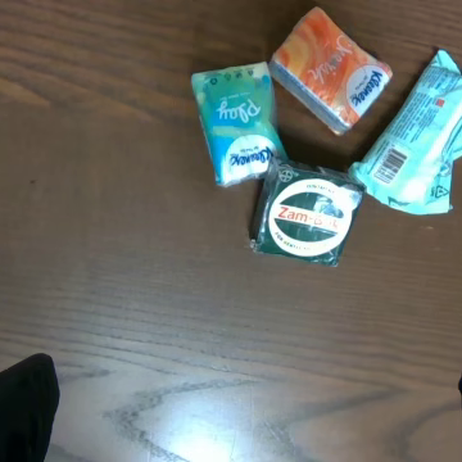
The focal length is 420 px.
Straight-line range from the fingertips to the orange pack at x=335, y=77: 24.0 centimetres.
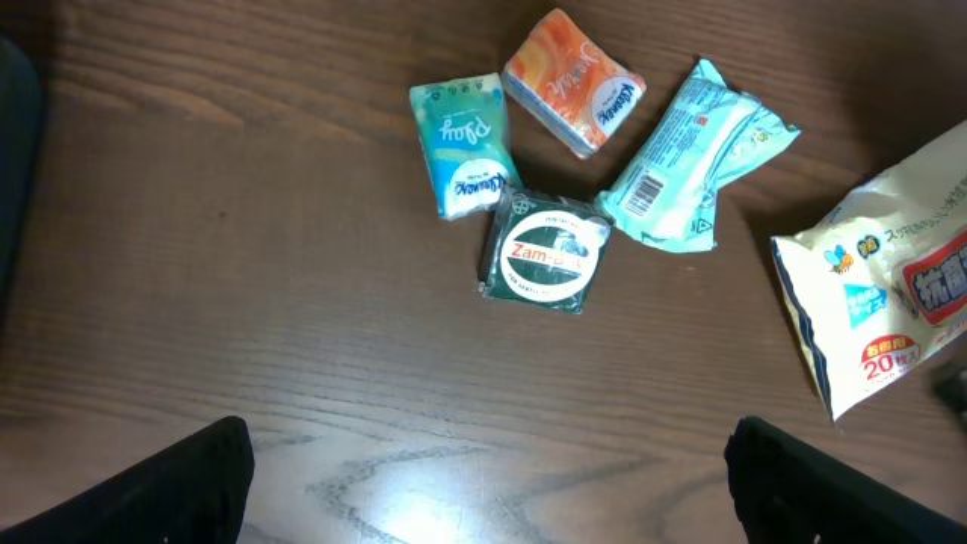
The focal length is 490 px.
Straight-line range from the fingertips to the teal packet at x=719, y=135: 26.5 centimetres.
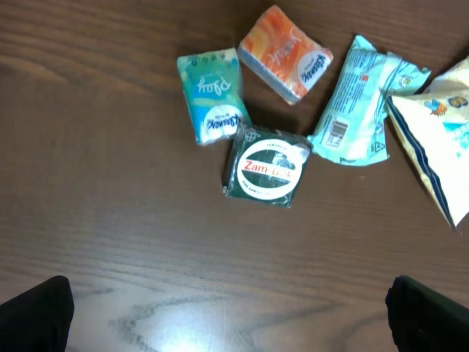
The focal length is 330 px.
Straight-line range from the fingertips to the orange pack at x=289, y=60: 23.9 centimetres.
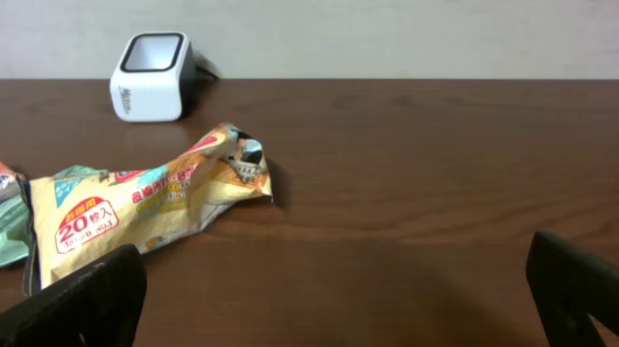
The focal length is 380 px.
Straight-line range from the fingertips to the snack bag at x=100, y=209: 22.2 centimetres.
